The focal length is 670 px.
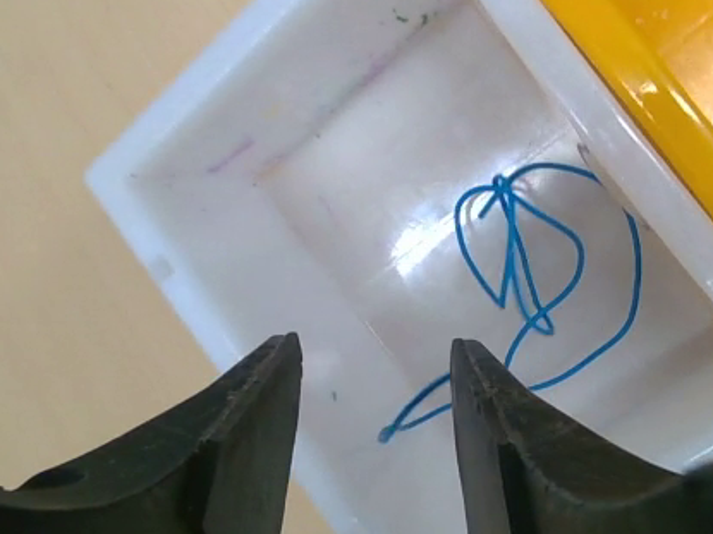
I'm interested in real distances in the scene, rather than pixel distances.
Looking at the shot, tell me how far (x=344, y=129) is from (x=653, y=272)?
0.117 meters

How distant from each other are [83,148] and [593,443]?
10.12 inches

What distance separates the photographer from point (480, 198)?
22.8cm

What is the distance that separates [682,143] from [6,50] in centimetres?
27.5

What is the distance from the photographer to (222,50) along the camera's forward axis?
17.5 cm

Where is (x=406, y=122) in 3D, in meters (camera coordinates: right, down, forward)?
(0.018, -0.050, 0.234)

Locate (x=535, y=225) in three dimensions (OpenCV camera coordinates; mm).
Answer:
(60, -14, 223)

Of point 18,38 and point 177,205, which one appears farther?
point 18,38

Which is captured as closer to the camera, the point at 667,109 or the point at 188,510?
the point at 188,510

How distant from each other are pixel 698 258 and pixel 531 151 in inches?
3.60

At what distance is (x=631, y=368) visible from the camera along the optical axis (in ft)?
0.711

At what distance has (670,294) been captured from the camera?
0.688 feet

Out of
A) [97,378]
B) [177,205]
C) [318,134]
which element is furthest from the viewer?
[97,378]

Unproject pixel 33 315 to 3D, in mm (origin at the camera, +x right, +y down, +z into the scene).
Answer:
(-142, 21, 305)

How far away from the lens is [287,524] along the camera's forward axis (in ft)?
0.890

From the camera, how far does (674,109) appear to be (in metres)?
0.134

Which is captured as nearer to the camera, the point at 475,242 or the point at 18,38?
the point at 475,242

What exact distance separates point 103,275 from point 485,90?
17.4 cm

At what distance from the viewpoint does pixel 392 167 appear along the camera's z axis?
23.8 centimetres

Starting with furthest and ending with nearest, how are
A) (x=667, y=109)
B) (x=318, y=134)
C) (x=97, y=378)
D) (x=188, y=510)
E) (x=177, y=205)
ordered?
(x=97, y=378) → (x=318, y=134) → (x=177, y=205) → (x=667, y=109) → (x=188, y=510)

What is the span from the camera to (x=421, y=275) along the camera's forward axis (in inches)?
9.39

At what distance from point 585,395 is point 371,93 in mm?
128

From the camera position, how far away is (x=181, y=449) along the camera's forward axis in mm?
86
